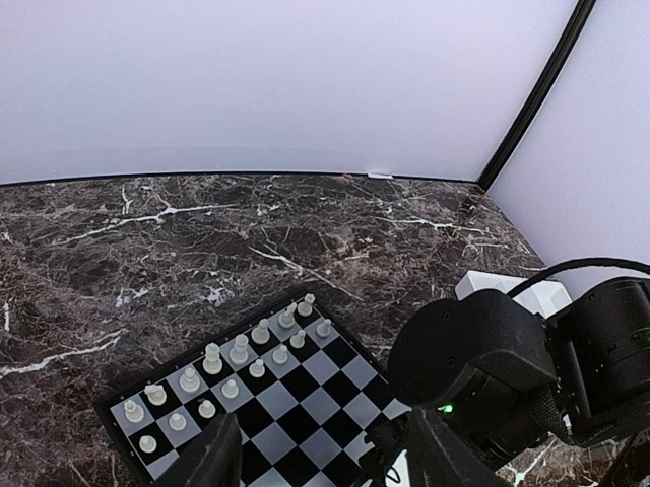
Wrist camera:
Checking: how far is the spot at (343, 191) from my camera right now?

63.4 cm.

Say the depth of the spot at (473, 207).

75.2 cm.

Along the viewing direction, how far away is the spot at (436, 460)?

6.6 cm.

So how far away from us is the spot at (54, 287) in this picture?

33.6 cm.

